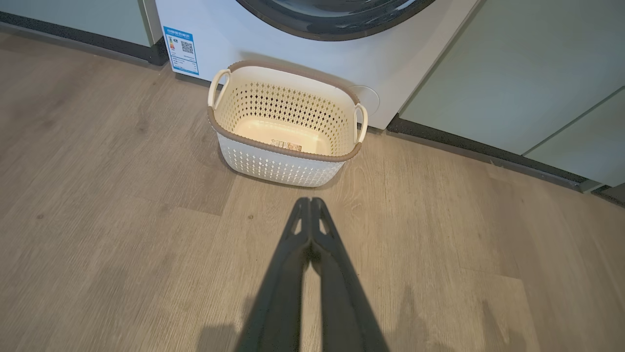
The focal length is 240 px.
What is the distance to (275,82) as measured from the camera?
22.30 inches

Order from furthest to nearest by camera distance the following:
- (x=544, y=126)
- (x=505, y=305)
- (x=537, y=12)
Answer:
(x=544, y=126)
(x=505, y=305)
(x=537, y=12)

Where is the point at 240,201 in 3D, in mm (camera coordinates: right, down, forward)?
(-152, 66, 513)

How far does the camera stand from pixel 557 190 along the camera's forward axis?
2.656 feet

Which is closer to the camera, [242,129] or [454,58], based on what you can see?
[454,58]

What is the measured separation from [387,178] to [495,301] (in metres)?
0.370

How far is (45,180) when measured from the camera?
448mm

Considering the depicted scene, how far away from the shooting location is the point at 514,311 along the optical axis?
0.522m

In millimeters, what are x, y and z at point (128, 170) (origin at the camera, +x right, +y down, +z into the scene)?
(-388, 0, 495)

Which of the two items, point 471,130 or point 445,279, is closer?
point 445,279

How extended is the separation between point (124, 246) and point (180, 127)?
0.291m

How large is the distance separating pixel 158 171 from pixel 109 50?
1.508 feet

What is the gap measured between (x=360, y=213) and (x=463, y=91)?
0.374 meters

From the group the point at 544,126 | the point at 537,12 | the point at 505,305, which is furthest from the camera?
the point at 544,126

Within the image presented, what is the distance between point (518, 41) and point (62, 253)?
3.024ft

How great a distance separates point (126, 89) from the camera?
60.3 centimetres

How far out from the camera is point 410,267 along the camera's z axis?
525 millimetres

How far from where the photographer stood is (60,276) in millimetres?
374

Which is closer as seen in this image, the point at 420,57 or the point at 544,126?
the point at 420,57

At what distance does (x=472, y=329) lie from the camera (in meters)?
0.479

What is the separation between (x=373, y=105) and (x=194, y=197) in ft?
1.584

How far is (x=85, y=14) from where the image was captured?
0.516 meters

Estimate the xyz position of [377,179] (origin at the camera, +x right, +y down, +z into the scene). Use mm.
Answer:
(172, 24, 634)
